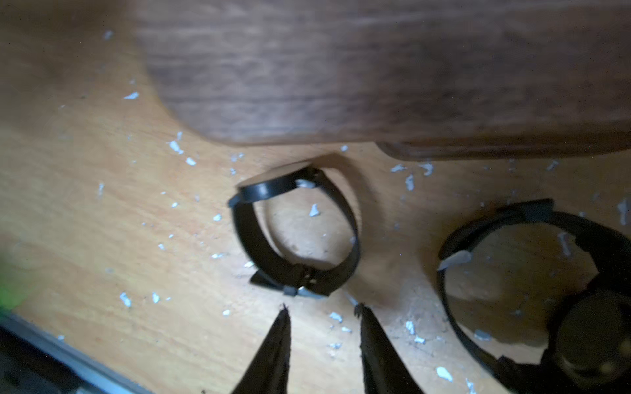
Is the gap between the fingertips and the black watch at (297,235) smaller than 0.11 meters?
yes

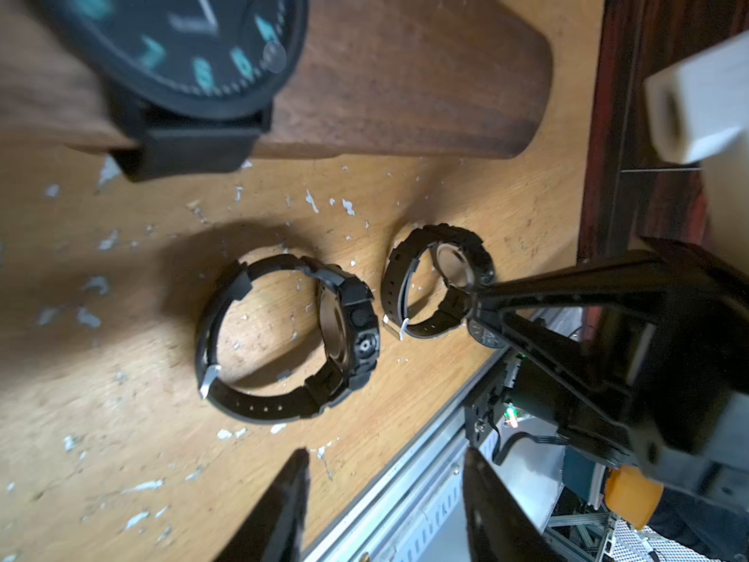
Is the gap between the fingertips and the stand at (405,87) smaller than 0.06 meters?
no

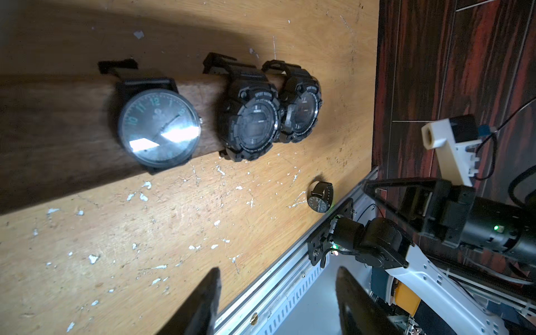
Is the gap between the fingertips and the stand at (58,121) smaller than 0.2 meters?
yes

